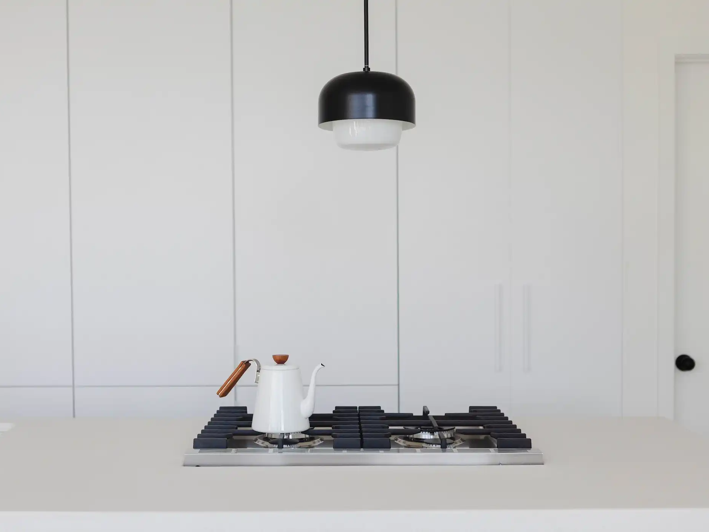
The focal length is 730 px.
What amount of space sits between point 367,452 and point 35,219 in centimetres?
182

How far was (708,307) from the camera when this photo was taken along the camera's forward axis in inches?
114

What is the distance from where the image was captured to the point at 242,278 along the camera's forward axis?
2749mm

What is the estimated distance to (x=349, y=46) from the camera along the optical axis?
2731 millimetres

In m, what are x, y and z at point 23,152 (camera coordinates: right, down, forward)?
(-1.24, -0.43, 2.75)

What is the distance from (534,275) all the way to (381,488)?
1582 millimetres

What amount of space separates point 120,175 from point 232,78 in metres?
0.56

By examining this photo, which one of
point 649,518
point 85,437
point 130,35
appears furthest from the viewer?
point 130,35

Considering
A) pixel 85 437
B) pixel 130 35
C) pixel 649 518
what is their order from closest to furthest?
pixel 649 518 → pixel 85 437 → pixel 130 35

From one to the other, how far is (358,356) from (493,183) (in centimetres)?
83

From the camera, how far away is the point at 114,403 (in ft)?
9.07

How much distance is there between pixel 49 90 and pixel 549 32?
6.19 feet

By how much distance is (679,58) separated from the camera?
2803mm

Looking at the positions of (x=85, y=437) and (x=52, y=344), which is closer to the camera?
(x=85, y=437)

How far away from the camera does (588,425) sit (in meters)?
1.90

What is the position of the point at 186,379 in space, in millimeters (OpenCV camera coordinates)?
(-634, 426, 2759)

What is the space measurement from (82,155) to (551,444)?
199 centimetres

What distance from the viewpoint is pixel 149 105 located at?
108 inches

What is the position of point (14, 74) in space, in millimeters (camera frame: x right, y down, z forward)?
(-1271, -716, 2742)

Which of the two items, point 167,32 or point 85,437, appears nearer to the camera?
point 85,437

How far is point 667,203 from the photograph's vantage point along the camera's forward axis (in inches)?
109

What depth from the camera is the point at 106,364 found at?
2759 mm
